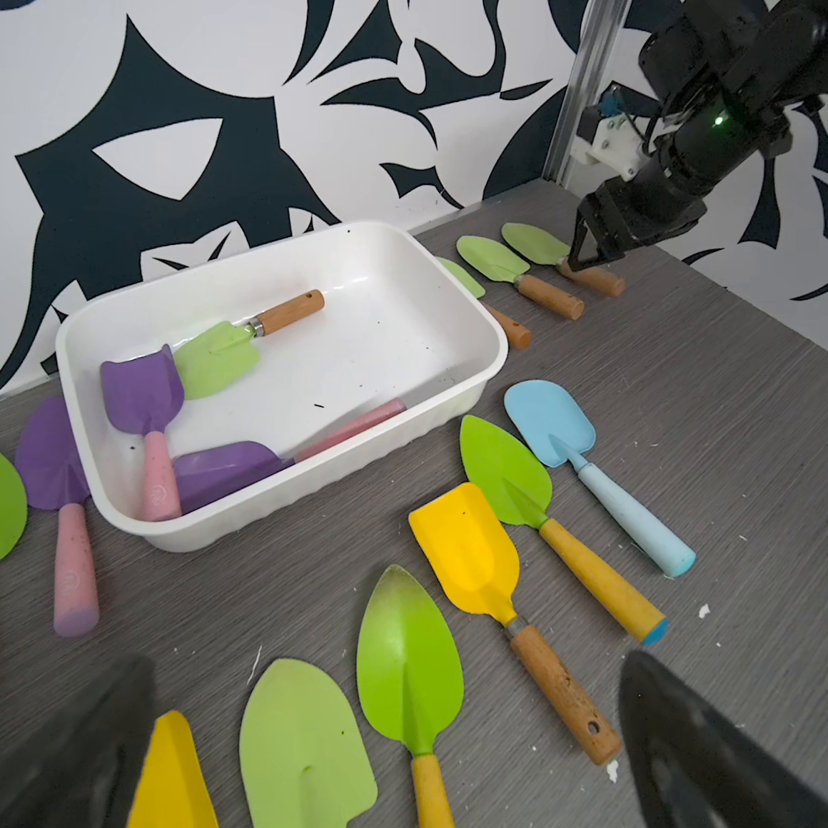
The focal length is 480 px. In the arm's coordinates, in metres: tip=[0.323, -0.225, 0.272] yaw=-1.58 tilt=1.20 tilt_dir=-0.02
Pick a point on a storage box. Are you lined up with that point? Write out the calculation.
Storage box: at (374, 349)
Going straight down, the gripper lands at: (361, 804)
Offset right in the image ≈ 0.007 m
Offset up in the image ≈ 0.359 m
Image right, in the arm's axes = (cos(yaw), sin(yaw)) = (cos(-1.58), sin(-1.58)) = (-0.009, -1.000)
Image up, in the arm's axes = (-sin(yaw), cos(yaw)) = (1.000, -0.009)
Move = offset right · image right + offset up · image up = 0.007 · (-0.009, -1.000) + 0.359 · (1.000, -0.009) = (0.359, -0.010) m
Target = tip + move = (0.323, -0.225) + (0.359, -0.010) = (0.682, -0.235) m
Length of the move = √(0.359² + (-0.010)²) = 0.359 m
Lined up (within 0.02 m)? 0.359 ≥ 0.02, so no
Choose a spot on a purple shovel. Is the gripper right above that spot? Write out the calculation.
Purple shovel: at (142, 391)
Going straight down, the gripper lands at: (361, 804)
Offset right in the image ≈ -0.205 m
Offset up in the image ≈ 0.274 m
Image right, in the arm's axes = (cos(yaw), sin(yaw)) = (cos(-1.58), sin(-1.58)) = (-0.009, -1.000)
Image up, in the arm's axes = (-sin(yaw), cos(yaw)) = (1.000, -0.009)
Move = offset right · image right + offset up · image up = -0.205 · (-0.009, -1.000) + 0.274 · (1.000, -0.009) = (0.276, 0.203) m
Target = tip + move = (0.323, -0.225) + (0.276, 0.203) = (0.599, -0.022) m
Length of the move = √(0.276² + 0.203²) = 0.343 m
Lined up (within 0.02 m)? 0.343 ≥ 0.02, so no
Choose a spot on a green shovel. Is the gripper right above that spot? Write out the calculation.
Green shovel: at (219, 356)
Going straight down, the gripper lands at: (361, 804)
Offset right in the image ≈ -0.147 m
Offset up in the image ≈ 0.325 m
Image right, in the arm's axes = (cos(yaw), sin(yaw)) = (cos(-1.58), sin(-1.58)) = (-0.009, -1.000)
Image up, in the arm's axes = (-sin(yaw), cos(yaw)) = (1.000, -0.009)
Move = offset right · image right + offset up · image up = -0.147 · (-0.009, -1.000) + 0.325 · (1.000, -0.009) = (0.326, 0.144) m
Target = tip + move = (0.323, -0.225) + (0.326, 0.144) = (0.649, -0.081) m
Length of the move = √(0.326² + 0.144²) = 0.356 m
Lined up (within 0.02 m)? 0.356 ≥ 0.02, so no
